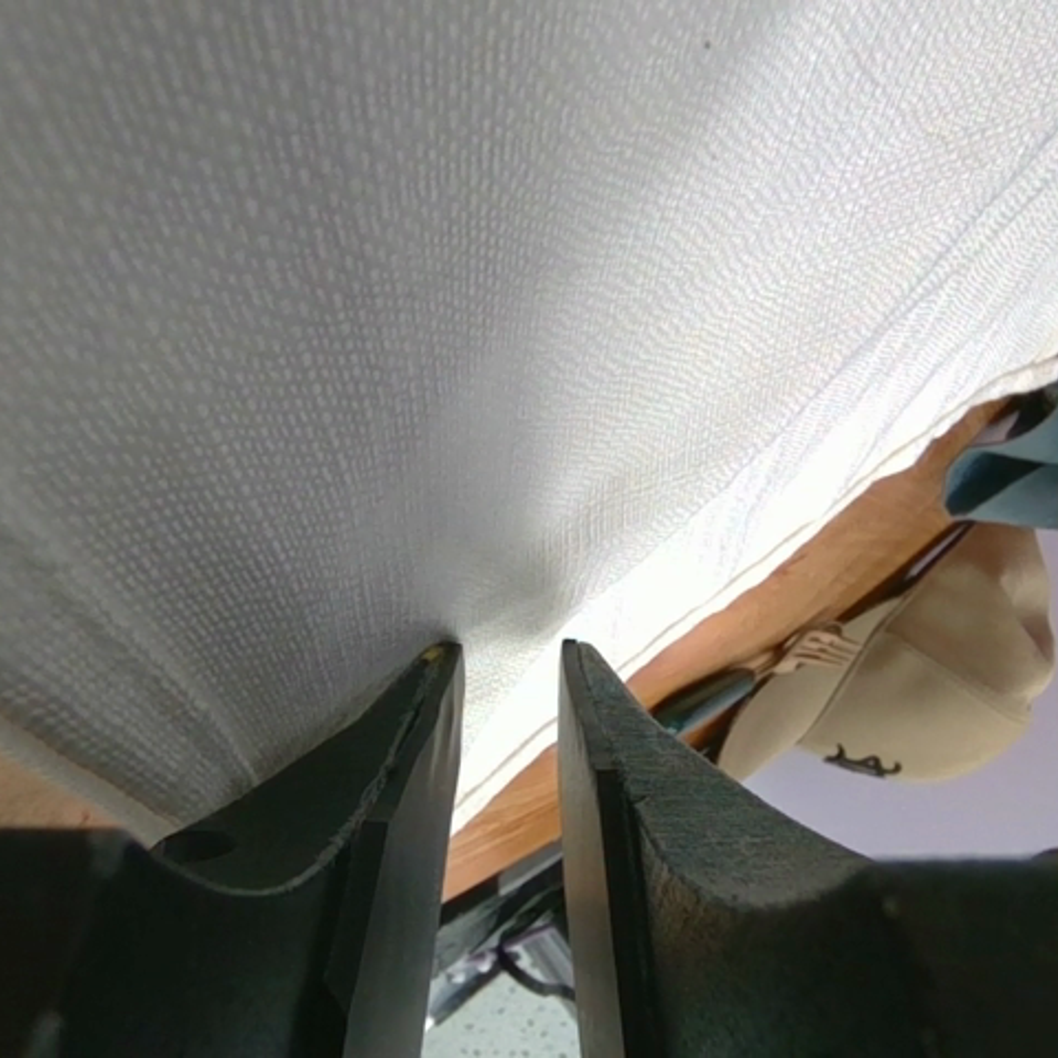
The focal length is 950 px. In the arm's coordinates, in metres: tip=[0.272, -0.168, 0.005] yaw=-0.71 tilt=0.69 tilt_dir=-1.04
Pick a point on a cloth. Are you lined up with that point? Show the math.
Cloth: pixel (175, 351)
Spot straight below the gripper: (474, 623)
Error right in the image ≈ -0.025 m
Error up in the image ≈ 0.087 m
Image right, in the arm's axes = (cos(yaw), sin(yaw)) = (cos(-0.71), sin(-0.71)) = (0.758, -0.652)
Image up, in the arm's axes = (-sin(yaw), cos(yaw)) = (0.652, 0.758)
Move = error right * image right + error up * image up = -0.025 * (0.758, -0.652) + 0.087 * (0.652, 0.758) = (0.038, 0.082) m
New position = tip + move = (0.272, -0.168) + (0.038, 0.082) = (0.310, -0.086) m
Length of the move = sqrt(0.038^2 + 0.082^2) = 0.090 m
Lined up (within 0.02 m)? 0.090 >= 0.02, so no
